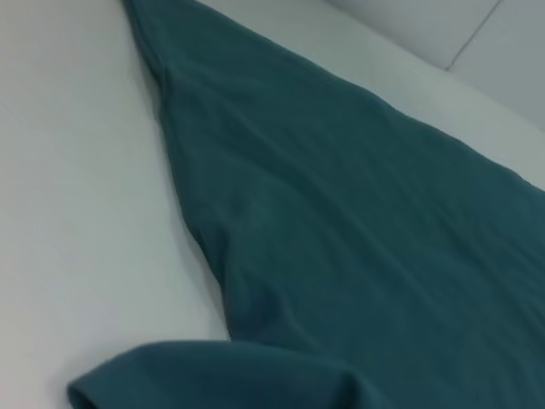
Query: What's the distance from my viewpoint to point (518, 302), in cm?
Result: I'd estimate 51.5 centimetres.
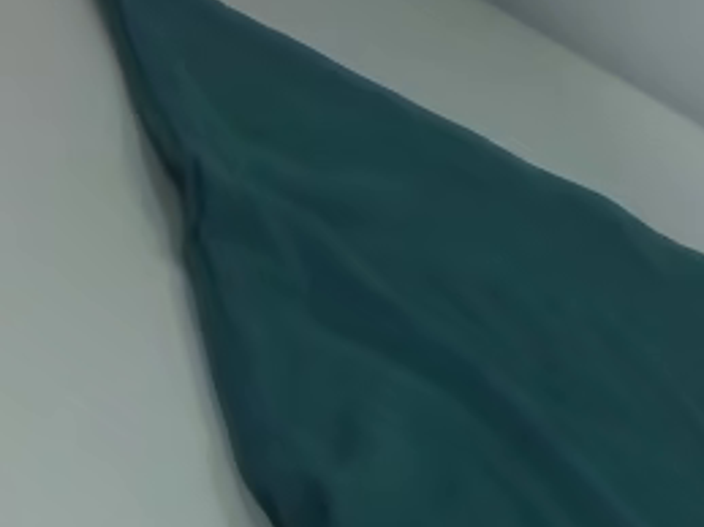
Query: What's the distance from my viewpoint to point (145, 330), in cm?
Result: I'd estimate 38.5 centimetres.
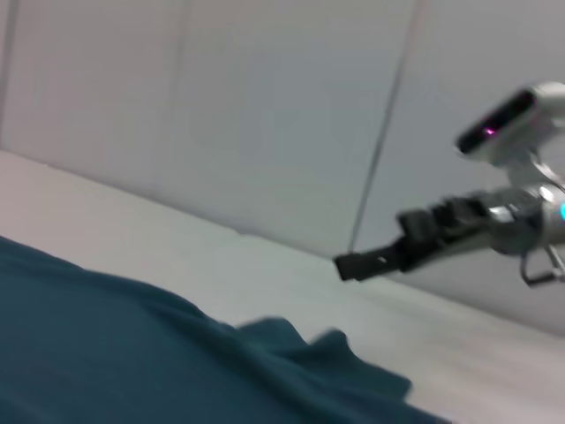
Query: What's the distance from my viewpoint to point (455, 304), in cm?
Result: I'd estimate 79.4 centimetres.
